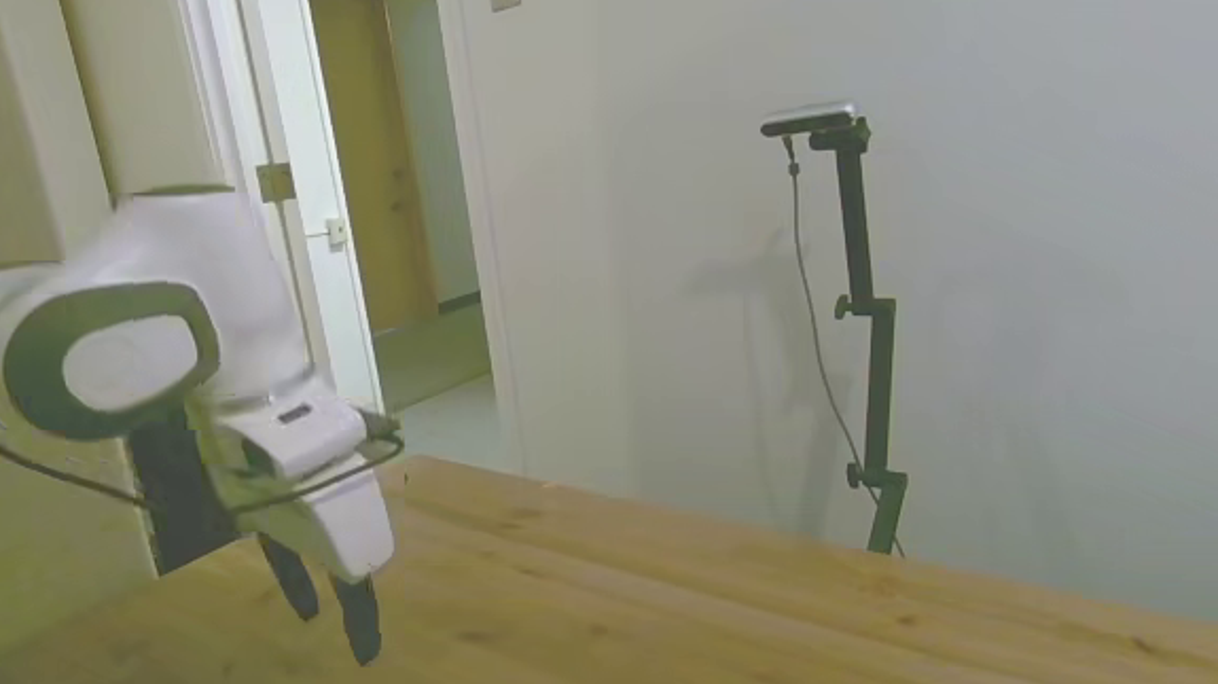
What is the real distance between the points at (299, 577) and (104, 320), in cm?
29.3
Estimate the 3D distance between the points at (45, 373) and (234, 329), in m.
0.106
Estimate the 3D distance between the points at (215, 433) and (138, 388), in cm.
8.3
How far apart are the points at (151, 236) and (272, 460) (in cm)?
14.9
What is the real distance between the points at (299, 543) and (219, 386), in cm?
12.8
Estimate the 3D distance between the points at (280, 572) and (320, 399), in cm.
18.0
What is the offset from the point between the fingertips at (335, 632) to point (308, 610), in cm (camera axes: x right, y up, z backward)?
-2.9, 0.9, -2.6
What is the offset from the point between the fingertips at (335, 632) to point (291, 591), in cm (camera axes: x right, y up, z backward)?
-3.8, 2.8, -1.3
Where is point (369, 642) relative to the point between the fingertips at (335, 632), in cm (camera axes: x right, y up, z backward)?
3.4, 0.4, 3.7
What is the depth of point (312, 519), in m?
0.544
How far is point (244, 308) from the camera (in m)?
0.513
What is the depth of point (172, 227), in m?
0.487
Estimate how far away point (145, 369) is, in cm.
46.4
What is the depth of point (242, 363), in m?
0.522
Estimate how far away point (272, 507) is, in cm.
58.8
